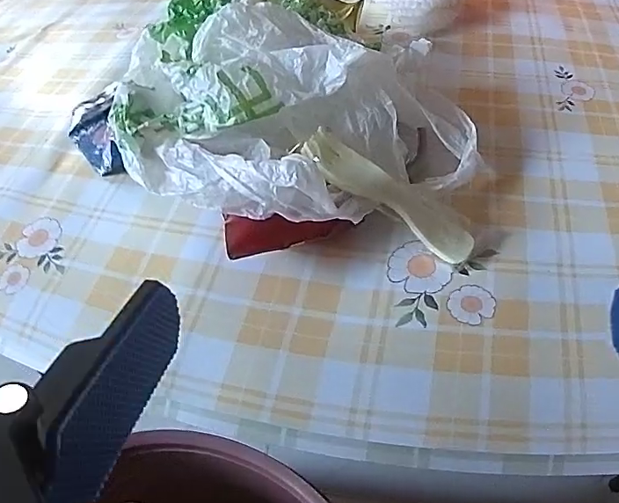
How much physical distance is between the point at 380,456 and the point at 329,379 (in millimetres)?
49

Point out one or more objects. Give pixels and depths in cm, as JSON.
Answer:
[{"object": "white-and-green plastic bag", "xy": [255, 91], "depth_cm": 30.0}, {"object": "cream spoon", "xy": [396, 196], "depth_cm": 31.1}, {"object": "red wrapper", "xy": [272, 232], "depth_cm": 30.2}]

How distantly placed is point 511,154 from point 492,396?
188mm

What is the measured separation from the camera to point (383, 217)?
1.126 ft

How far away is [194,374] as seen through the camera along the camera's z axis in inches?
11.30

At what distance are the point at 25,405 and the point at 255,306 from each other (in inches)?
9.31

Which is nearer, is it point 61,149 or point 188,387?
point 188,387

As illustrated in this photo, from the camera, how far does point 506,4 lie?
516 mm

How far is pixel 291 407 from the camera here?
269 millimetres

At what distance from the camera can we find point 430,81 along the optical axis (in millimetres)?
433

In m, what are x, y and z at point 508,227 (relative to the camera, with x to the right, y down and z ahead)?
(0.124, -0.013, 0.324)

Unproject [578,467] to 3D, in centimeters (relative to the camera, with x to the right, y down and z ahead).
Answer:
(12.4, 11.3, 22.8)

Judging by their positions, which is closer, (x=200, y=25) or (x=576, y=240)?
(x=576, y=240)

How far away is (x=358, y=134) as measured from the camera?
1.056ft

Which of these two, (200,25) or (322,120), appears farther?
(200,25)

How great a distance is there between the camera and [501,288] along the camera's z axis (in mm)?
296

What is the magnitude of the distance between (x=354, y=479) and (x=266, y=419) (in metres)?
0.51

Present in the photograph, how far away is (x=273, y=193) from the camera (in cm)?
28.2
